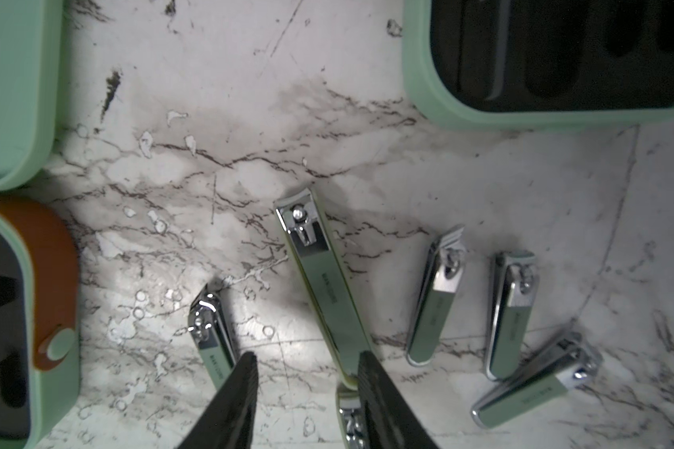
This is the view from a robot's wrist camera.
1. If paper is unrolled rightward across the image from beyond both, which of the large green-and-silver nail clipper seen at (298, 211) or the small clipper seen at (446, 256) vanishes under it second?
the small clipper
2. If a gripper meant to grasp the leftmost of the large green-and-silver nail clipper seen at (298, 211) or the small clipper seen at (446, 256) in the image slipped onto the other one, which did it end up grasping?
the small clipper
